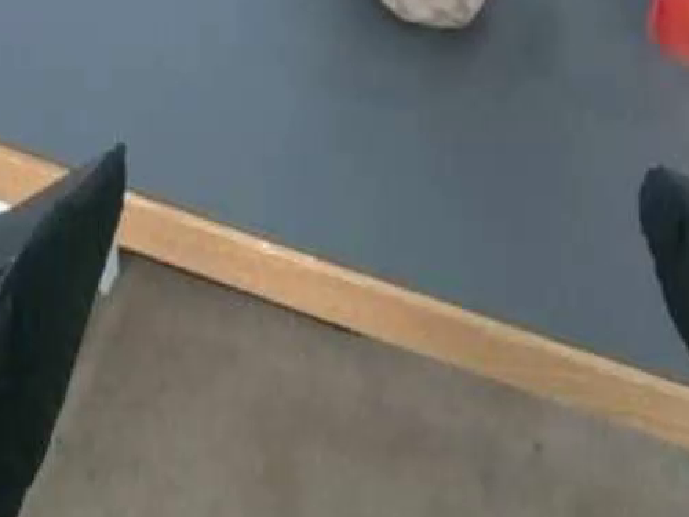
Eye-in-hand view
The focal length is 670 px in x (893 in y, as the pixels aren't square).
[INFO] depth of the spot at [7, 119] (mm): 277
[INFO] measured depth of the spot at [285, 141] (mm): 310
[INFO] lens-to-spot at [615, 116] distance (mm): 378
